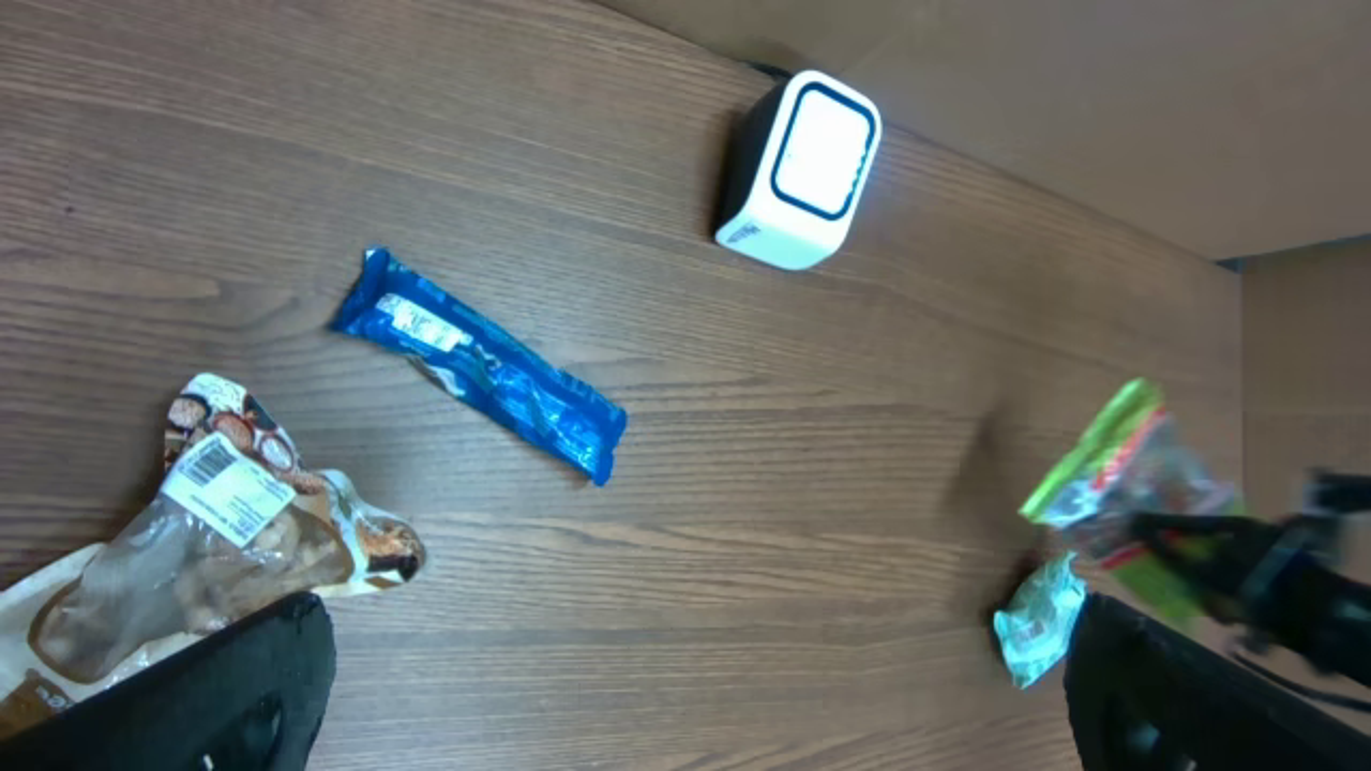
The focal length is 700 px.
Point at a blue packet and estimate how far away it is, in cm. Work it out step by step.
Pixel: (401, 313)
Edges: (356, 287), (618, 441)
Span in pixels = sqrt((618 - 356)**2 + (441 - 287)**2) = 304 px
Real span ~ 18.5 cm
Depth = focal length * real span / span in pixels = 700 * 18.5 / 304 = 42.6 cm
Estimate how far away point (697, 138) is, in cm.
54.2
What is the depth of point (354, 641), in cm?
40.7
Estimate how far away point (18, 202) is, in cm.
34.8
